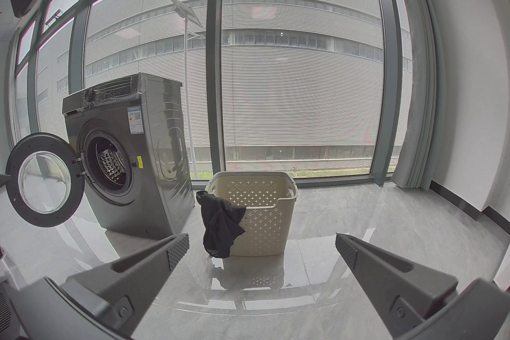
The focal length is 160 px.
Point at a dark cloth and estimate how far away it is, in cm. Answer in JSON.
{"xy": [222, 216], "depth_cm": 54.5}
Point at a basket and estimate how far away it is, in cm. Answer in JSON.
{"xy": [268, 194], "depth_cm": 82.5}
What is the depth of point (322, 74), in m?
1.078
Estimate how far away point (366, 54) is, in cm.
102.2
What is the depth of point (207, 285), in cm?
52.6
